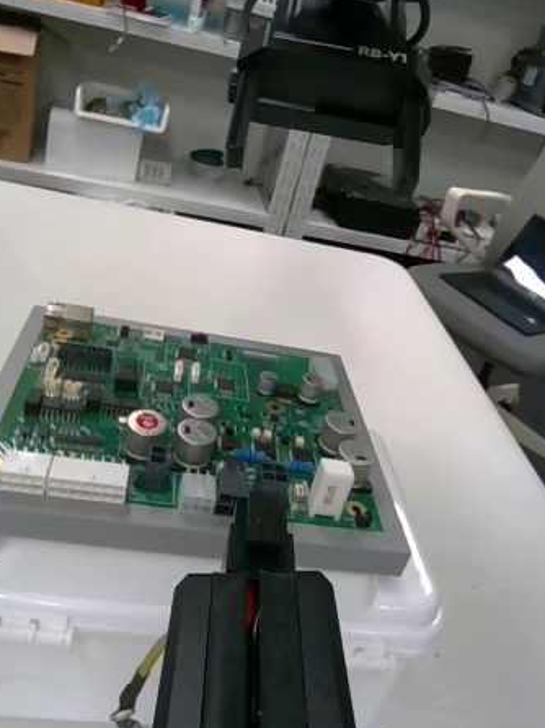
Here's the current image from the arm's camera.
Give me the depth of the plug at x=263, y=526. Use m. Leave out the unit.
0.124
Give me the depth of the board at x=178, y=436. Use m. Leave out the unit.
0.290
Give me the depth of pixel x=323, y=240. Use m. Leave out the unit.
2.858
Give me the depth of pixel x=28, y=495. Use m. Leave out the unit.
0.257
Give me the depth of pixel x=381, y=544. Use m. Leave out the unit.
0.283
